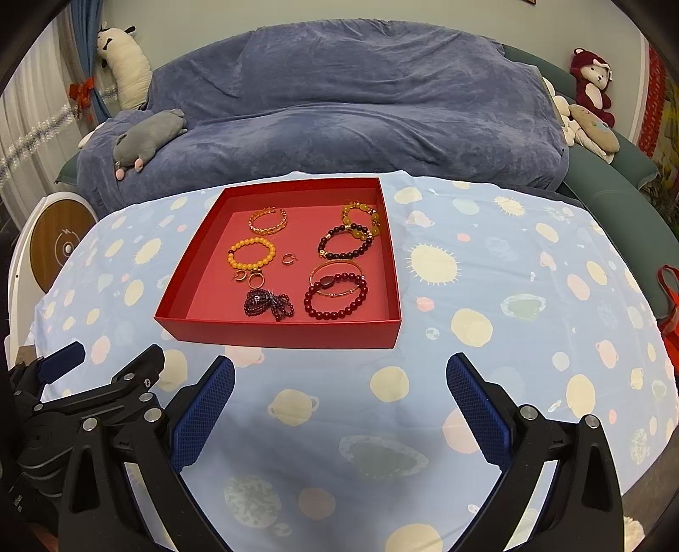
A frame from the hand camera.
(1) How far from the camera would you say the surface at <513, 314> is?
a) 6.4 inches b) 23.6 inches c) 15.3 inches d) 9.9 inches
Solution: d
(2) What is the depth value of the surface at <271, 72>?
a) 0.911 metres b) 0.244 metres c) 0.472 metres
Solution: a
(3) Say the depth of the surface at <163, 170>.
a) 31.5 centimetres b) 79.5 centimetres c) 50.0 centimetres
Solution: b
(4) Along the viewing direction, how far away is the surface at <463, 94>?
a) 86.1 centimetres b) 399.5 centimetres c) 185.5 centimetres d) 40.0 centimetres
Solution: a
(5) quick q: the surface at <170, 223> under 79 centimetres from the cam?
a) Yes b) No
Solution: a
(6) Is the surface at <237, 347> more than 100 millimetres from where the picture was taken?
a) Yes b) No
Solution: a
